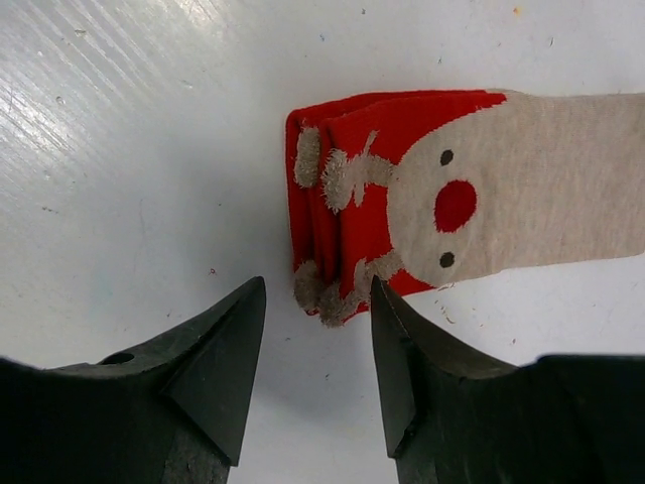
Guess how far the beige sock located at column 544, row 192 is from the lens. Report lengths in centimeters. Answer: 18.2 centimeters.
How far does the red patterned cuff located at column 353, row 131 lie from the point of view of this shot? Report lengths in centimeters. Answer: 12.4 centimeters.
What's the distance to the spot at column 43, row 347 from the camera position? Report lengths in centimeters. Answer: 13.8 centimeters.
Depth estimate for the spot at column 344, row 306, please. Report lengths in centimeters. Answer: 14.9 centimeters.
